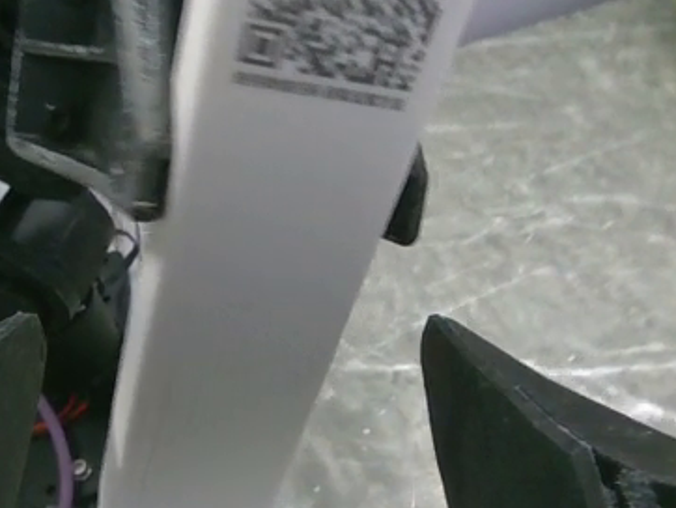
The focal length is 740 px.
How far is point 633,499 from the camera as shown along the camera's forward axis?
6.8cm

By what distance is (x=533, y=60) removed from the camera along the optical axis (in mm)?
661

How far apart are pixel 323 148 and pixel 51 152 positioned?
76mm

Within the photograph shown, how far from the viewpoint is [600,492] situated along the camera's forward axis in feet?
0.245

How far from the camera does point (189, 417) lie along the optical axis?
0.433ft

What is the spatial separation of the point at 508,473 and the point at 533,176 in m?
0.479

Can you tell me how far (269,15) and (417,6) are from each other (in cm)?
1.9

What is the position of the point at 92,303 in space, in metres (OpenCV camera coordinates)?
(-0.149, 0.030, 0.433)

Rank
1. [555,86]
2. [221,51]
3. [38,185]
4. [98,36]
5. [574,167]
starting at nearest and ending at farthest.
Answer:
1. [221,51]
2. [98,36]
3. [38,185]
4. [574,167]
5. [555,86]

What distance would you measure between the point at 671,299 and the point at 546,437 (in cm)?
41.5

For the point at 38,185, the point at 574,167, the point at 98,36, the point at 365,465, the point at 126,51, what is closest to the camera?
the point at 126,51

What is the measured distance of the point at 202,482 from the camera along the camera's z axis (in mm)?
143

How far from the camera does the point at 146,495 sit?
143 millimetres

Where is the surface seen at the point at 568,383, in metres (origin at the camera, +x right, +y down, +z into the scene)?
(0.129, 0.073, 0.432)

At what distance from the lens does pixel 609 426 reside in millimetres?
93

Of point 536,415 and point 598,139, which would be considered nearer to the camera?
point 536,415

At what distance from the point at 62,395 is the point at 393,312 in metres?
0.217

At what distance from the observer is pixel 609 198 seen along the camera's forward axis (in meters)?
0.530

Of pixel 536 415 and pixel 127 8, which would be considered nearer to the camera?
pixel 536 415

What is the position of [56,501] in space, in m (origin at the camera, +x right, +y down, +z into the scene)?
(-0.162, 0.143, 0.409)

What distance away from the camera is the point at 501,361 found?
118 mm

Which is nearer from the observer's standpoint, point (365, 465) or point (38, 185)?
point (38, 185)
